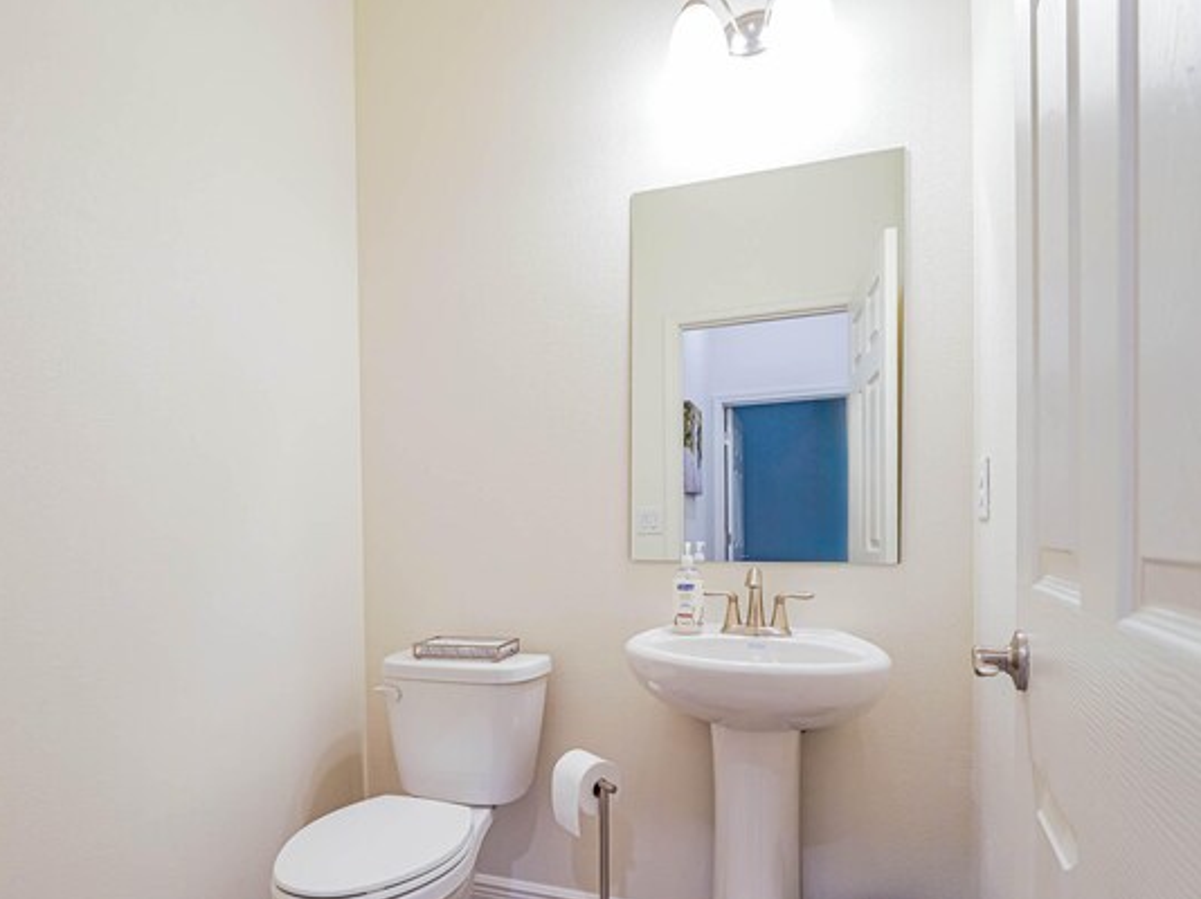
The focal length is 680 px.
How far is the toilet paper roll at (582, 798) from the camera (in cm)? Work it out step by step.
Opposite edges: (611, 762), (557, 824)
Actual size ≈ 17.6 cm
Size in the image = √((611 − 557)² + (824 − 762)²) = 82 px
Depth = focal length × actual size ÷ size in the image = 680 × 17.6 ÷ 82 = 146.0 cm
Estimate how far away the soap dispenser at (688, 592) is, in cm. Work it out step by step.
Opposite edges: (690, 541), (688, 632)
Actual size ≈ 21.2 cm
Size in the image = √((690 − 688)² + (632 − 541)²) = 91 px
Depth = focal length × actual size ÷ size in the image = 680 × 21.2 ÷ 91 = 158.4 cm
